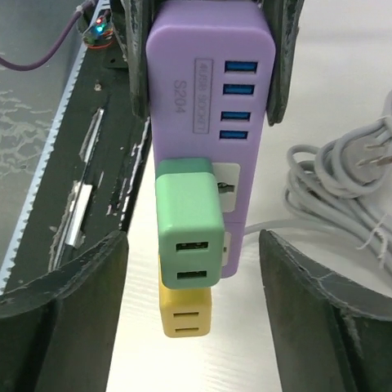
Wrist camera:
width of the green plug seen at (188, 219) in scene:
0.026 m
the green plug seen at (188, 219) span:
0.059 m
